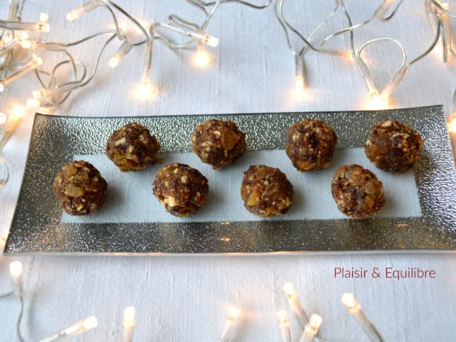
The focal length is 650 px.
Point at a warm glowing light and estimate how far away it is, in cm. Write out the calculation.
Position in the image: (205, 38)
Endpoints: (186, 32), (217, 43)
Span in the image = √((217 - 186)² + (43 - 32)²) = 33 px
Physical span ≈ 2.1 cm
Distance = focal length × physical span / span in the image = 650 × 2.1 / 33 = 41.4 cm
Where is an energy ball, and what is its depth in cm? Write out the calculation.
Position in the image: (393, 146)
Endpoints: (365, 142), (420, 150)
Span in the image = √((420 - 365)² + (150 - 142)²) = 56 px
Physical span ≈ 3.1 cm
Distance = focal length × physical span / span in the image = 650 × 3.1 / 56 = 36.0 cm
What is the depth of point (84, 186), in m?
0.364
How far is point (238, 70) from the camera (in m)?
0.434
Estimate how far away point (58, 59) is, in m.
0.444
